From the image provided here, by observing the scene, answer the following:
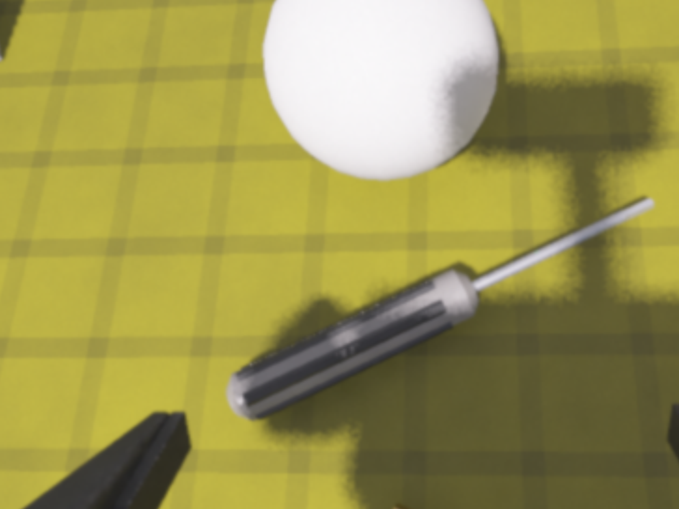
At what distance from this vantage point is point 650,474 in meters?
0.155

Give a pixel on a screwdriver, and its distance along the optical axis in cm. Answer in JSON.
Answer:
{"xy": [379, 332], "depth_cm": 16.8}

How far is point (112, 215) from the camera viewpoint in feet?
0.713

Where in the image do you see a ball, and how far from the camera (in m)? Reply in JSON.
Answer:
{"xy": [381, 56], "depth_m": 0.143}

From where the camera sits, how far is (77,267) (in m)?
0.214

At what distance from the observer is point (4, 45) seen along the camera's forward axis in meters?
0.252

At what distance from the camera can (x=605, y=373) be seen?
0.545 feet

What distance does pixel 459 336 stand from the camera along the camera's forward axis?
0.179 meters

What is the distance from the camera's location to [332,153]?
164mm
